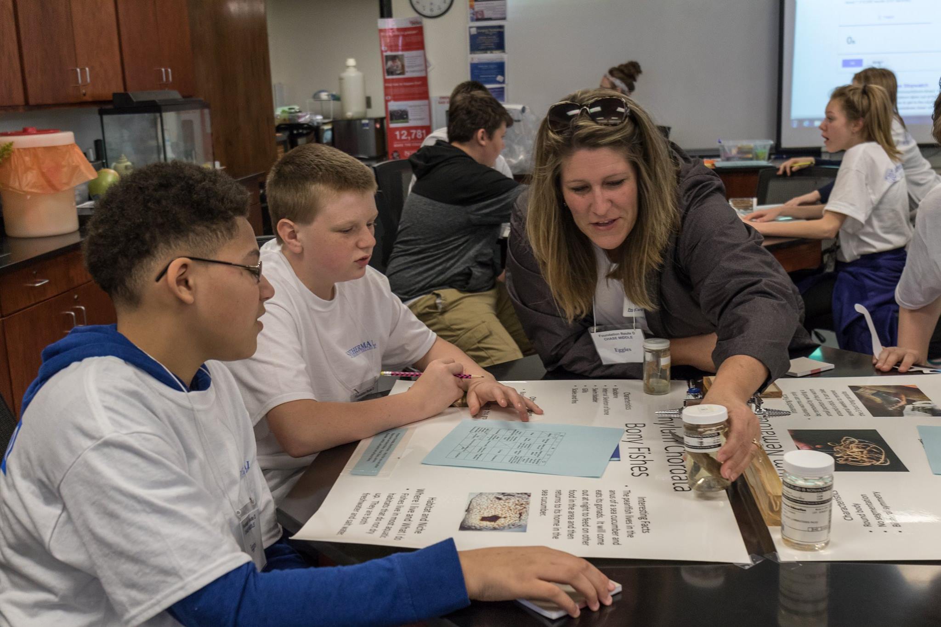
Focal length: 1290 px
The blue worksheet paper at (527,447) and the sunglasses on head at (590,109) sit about 0.56 m from each other.
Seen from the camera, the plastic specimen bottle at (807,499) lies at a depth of 1.35 m.
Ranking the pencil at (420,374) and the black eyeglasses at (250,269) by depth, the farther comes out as the pencil.
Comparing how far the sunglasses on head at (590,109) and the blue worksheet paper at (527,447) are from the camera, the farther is the sunglasses on head.
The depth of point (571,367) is 1.97 m.
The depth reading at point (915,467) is 1.54 m.
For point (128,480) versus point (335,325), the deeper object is point (335,325).
